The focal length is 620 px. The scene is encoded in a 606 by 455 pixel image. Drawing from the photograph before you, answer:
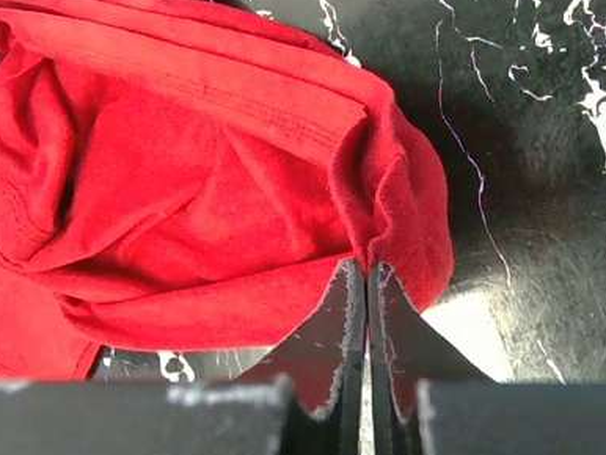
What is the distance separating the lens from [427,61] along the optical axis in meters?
0.285

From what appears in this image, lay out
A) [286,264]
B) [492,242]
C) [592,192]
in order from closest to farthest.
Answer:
1. [592,192]
2. [492,242]
3. [286,264]

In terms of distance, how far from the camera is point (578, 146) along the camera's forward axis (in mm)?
252

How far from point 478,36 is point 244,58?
0.112 meters

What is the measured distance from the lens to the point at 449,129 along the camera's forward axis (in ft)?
0.928

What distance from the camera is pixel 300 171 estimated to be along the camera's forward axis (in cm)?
31.2

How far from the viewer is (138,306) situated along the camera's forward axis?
377 millimetres

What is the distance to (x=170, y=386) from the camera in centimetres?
3.6

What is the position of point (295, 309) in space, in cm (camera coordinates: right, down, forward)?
(-0.3, 4.2, 32.0)

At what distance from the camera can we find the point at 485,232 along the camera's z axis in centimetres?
27.9

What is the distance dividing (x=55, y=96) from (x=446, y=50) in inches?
9.37

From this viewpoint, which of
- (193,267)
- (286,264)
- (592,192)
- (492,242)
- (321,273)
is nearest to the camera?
(592,192)

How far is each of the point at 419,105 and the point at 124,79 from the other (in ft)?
0.535

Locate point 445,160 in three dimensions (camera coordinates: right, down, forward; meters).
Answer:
(0.068, -0.032, 0.286)

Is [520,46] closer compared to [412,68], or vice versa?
[520,46]

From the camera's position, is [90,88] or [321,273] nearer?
[321,273]

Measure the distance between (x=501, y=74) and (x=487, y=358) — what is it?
13.3cm

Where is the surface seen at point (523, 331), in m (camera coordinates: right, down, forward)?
(0.101, 0.048, 0.275)

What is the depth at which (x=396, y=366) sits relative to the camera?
0.086 metres

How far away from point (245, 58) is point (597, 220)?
0.588ft

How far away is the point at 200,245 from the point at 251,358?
0.236ft

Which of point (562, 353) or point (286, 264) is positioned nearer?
point (562, 353)

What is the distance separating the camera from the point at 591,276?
0.255m
